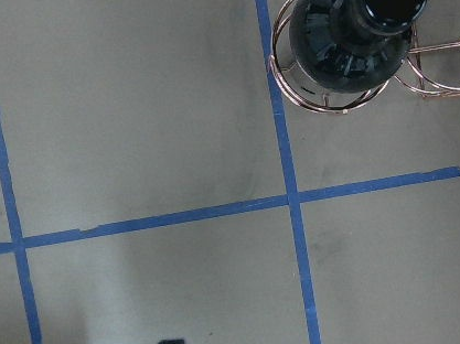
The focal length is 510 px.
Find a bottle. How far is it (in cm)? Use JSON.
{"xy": [378, 1], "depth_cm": 19.9}
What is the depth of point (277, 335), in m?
0.466
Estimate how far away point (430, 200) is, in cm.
46.6
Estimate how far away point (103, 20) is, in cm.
44.0
